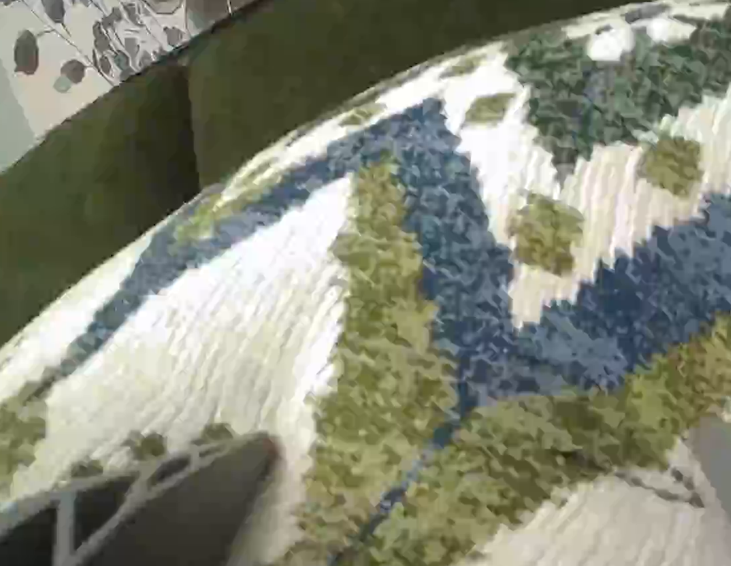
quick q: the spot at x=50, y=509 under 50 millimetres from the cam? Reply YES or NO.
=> NO
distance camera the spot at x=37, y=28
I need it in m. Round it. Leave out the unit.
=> 1.40
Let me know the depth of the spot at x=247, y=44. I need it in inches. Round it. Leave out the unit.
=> 30
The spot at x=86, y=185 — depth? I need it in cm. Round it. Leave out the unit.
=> 90
